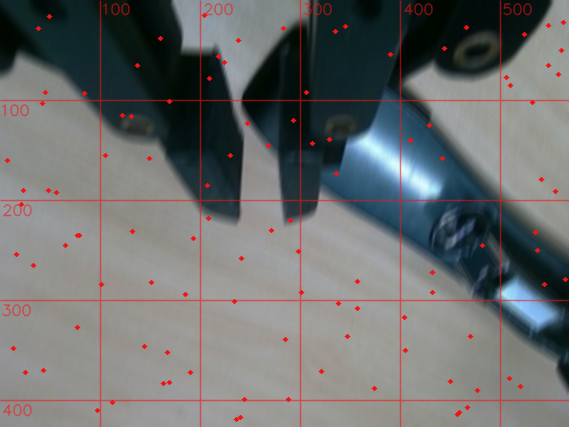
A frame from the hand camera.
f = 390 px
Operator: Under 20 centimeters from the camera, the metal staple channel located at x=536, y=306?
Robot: yep
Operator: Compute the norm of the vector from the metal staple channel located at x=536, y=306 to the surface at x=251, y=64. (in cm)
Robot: 15
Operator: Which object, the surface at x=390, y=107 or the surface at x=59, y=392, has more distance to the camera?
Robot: surface at x=59, y=392
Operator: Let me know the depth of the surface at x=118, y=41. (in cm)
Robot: 5
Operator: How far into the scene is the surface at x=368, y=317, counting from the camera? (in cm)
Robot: 23
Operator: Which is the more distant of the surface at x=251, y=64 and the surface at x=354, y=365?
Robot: surface at x=354, y=365
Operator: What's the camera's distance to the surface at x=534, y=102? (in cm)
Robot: 15
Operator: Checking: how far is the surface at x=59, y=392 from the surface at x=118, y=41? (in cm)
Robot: 29
